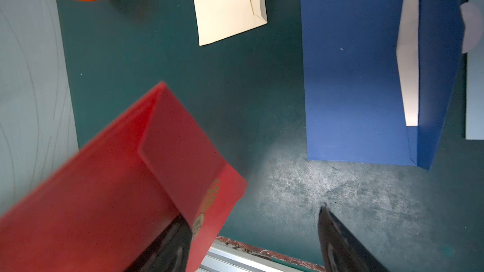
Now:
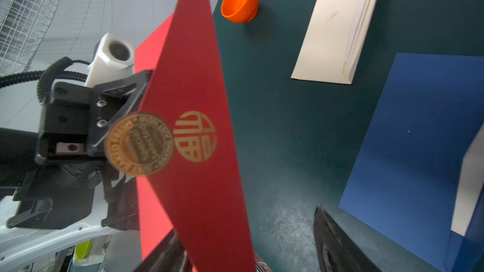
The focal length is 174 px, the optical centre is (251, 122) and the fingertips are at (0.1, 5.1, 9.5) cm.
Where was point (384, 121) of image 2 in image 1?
[315, 49]
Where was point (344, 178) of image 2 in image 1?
[302, 128]
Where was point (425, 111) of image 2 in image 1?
[347, 19]
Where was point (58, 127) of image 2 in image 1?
out of view
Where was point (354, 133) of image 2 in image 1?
[293, 76]
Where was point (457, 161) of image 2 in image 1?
[392, 58]
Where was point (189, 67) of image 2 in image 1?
out of view
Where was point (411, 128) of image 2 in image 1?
[342, 44]
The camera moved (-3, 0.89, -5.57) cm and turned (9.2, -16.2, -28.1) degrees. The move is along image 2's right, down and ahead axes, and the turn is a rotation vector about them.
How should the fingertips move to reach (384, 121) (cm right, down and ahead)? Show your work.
In image 1: (315, 49)
Lens distortion: small, but non-square pixels can throw off triangulation
Depth ≈ 23.4 cm
Right of the camera = (x - centre x) · depth / focal length = (384 - 251) · 23.4 / 174 = 17.9 cm
Down from the camera = (y - centre y) · depth / focal length = (121 - 122) · 23.4 / 174 = -0.1 cm
From the fingertips = (right, down, depth) - fingertips = (17.9, -0.1, 23.4) - (0.1, 5.1, 9.5) = (17.8, -5.2, 13.9) cm
If I closed now, would that point be between the fingertips? no
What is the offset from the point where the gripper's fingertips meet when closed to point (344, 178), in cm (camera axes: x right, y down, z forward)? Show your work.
In image 1: (302, 128)
Lens distortion: small, but non-square pixels can throw off triangulation
Depth ≈ 24.5 cm
Right of the camera ≈ 13.1 cm
Down from the camera ≈ 7.4 cm
From the fingertips = (right, down, depth) - fingertips = (13.1, 7.4, 24.5) - (0.1, 5.1, 9.5) = (13.0, 2.3, 15.0) cm
If I closed now, would that point be between the fingertips? no
